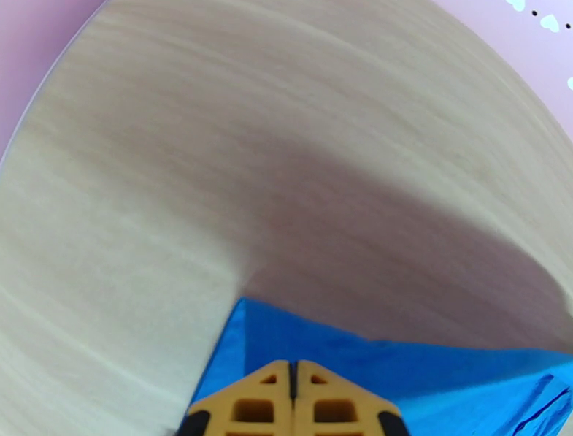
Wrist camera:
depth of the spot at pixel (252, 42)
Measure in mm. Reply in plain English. Measured from the camera, the spot at pixel (252, 42) is 196 mm away.
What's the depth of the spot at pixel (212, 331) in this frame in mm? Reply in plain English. The z-distance from the camera to the spot at pixel (212, 331) is 176 mm.
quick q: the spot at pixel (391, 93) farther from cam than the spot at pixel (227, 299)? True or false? true
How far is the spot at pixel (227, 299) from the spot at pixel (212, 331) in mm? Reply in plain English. The vector from the spot at pixel (227, 299) to the spot at pixel (212, 331) has a length of 23 mm.
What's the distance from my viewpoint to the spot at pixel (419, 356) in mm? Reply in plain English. Relative to the camera, the spot at pixel (419, 356) sits at a depth of 197 mm.
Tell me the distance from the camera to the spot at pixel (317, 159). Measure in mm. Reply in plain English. The camera sees the spot at pixel (317, 159) at a depth of 196 mm.
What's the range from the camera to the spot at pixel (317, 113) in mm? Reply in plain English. From the viewpoint of this photo, the spot at pixel (317, 113) is 199 mm away.
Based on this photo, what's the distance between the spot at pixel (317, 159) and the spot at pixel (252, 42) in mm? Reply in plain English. In the real scene, the spot at pixel (317, 159) and the spot at pixel (252, 42) are separated by 101 mm, point to point.
